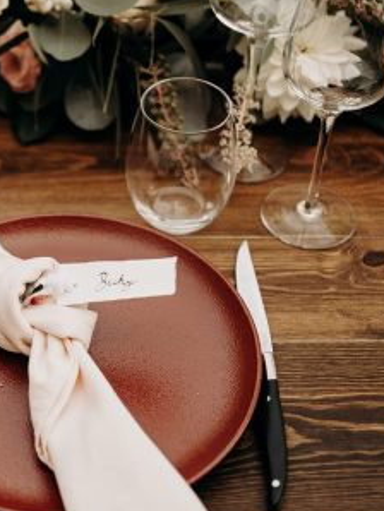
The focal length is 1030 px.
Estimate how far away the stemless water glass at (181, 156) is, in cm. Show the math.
Endpoints: (181, 77), (181, 235)
Physical span ≈ 14.9 cm
Span in pixels = 235 - 77 = 158 px
Depth = focal length * physical span / span in pixels = 1030 * 14.9 / 158 = 97.1 cm
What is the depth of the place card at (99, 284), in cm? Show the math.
Endpoints: (25, 288), (176, 280)
Physical span ≈ 13.0 cm
Span in pixels = sqrt((176 - 25)^2 + (288 - 280)^2) = 151 px
Depth = focal length * physical span / span in pixels = 1030 * 13.0 / 151 = 88.7 cm
